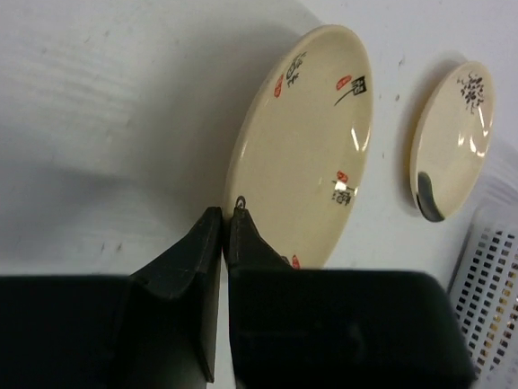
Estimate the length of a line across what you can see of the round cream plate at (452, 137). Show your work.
Physical size ≈ 14.8 cm
Edges: (426, 217), (477, 63)
Apparent size = √((477 - 426)² + (217 - 63)²) = 162 px
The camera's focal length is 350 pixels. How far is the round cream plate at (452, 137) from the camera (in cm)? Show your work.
Depth = focal length · physical size / apparent size = 350 · 14.8 / 162 = 32.0 cm
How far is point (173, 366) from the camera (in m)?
0.06
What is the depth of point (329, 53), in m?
0.18
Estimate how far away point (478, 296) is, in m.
0.41
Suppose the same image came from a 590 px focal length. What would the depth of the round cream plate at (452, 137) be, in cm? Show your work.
Depth = focal length · physical size / apparent size = 590 · 14.8 / 162 = 53.9 cm
